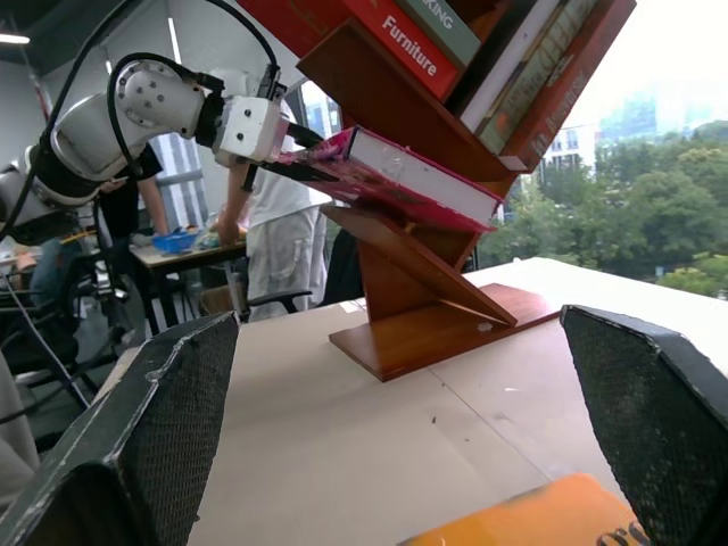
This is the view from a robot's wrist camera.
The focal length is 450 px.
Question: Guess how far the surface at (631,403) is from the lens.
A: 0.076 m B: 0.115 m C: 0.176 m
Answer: A

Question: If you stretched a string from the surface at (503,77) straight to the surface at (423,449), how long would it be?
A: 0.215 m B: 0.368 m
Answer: B

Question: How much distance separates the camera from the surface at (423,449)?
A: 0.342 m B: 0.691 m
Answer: A

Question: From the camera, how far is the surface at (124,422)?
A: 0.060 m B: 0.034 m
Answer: A

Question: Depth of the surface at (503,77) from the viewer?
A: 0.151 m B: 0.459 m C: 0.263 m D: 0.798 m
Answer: B

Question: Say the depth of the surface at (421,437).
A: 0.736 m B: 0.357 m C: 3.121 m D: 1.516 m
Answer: B

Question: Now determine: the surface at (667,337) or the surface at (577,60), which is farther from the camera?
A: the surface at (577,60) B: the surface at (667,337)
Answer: A

